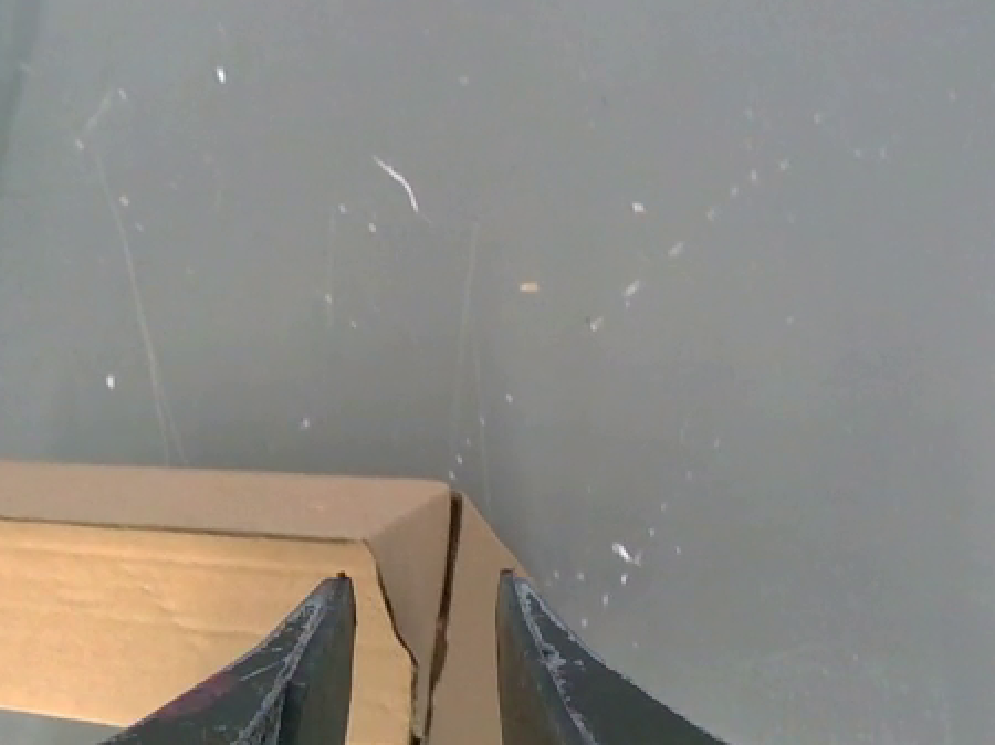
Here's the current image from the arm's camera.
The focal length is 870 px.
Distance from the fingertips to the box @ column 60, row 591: 105 mm.
